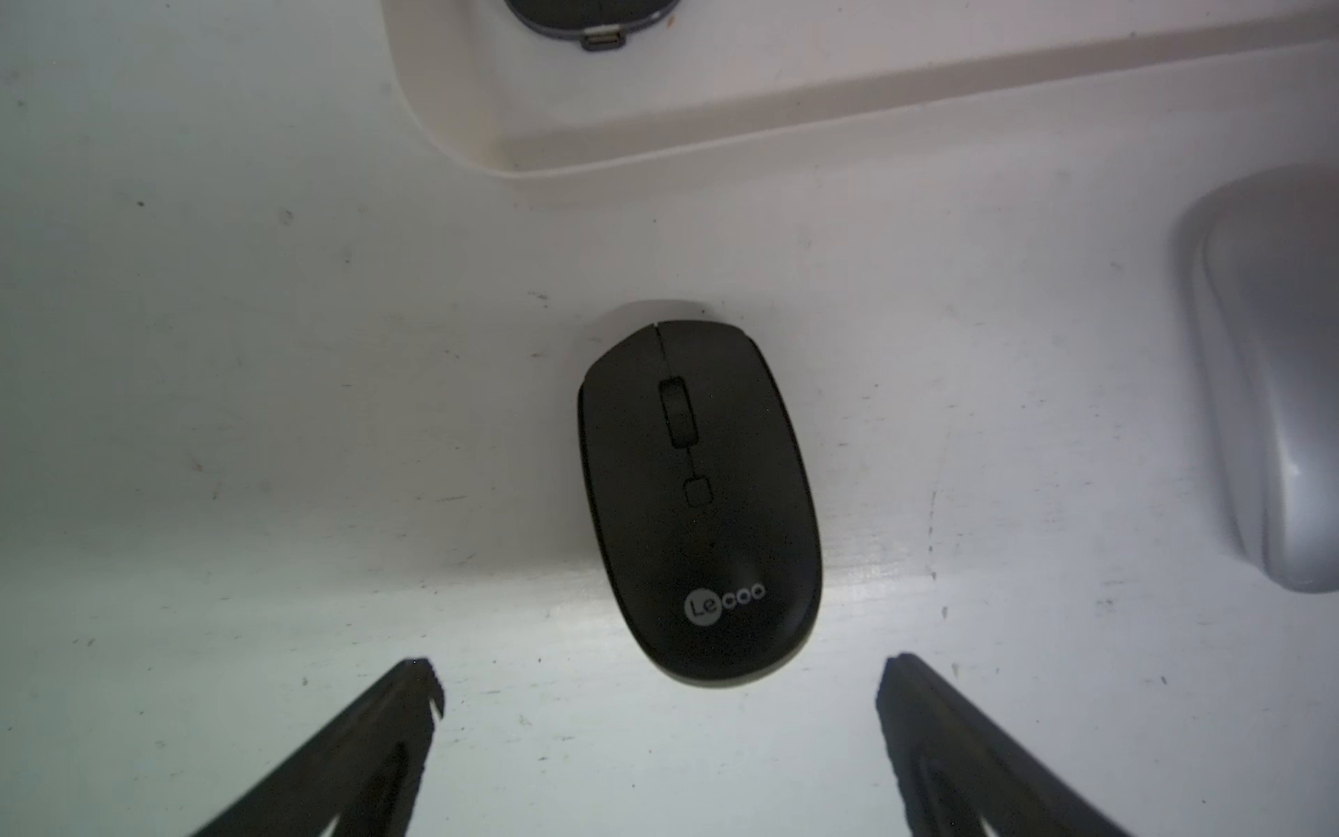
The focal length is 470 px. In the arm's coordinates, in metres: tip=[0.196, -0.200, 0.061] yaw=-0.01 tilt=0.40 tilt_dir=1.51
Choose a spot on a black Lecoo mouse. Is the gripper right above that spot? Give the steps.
Black Lecoo mouse: at (699, 501)
Where the gripper would land: (660, 607)
Error right in the picture ≈ 0.011 m
Error up in the picture ≈ 0.027 m
Picture right, in the arm's axes = (cos(yaw), sin(yaw)) = (cos(-0.01), sin(-0.01)) = (1.000, -0.010)
Picture up, in the arm's axes = (-sin(yaw), cos(yaw)) = (0.010, 1.000)
Move = error right × picture right + error up × picture up = 0.011 × (1.000, -0.010) + 0.027 × (0.010, 1.000) = (0.011, 0.027) m
New position = tip + move = (0.196, -0.200) + (0.011, 0.027) = (0.207, -0.173) m
Distance to move = √(0.011² + 0.027²) = 0.029 m
Lined up (within 0.02 m)? 0.029 ≥ 0.02, so no
